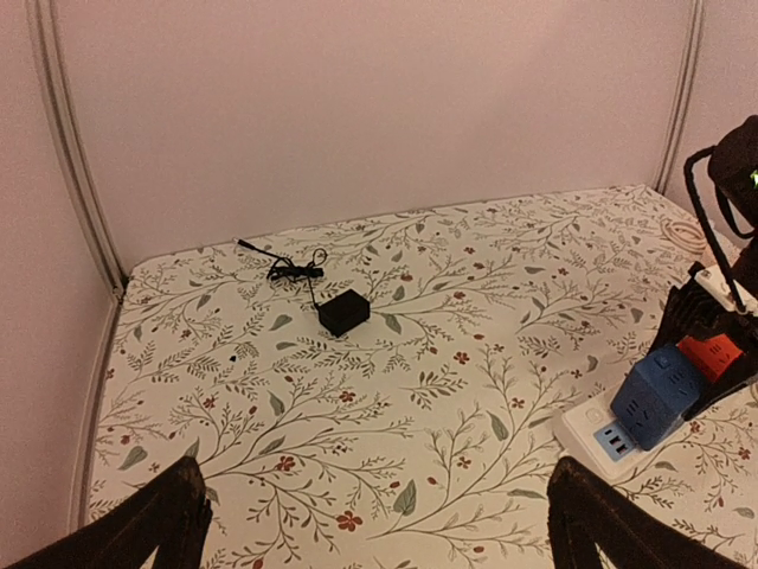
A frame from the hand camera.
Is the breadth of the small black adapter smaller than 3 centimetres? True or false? false
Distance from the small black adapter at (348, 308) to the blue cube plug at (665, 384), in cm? 32.5
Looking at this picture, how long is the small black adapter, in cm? 5.7
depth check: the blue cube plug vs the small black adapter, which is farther small black adapter
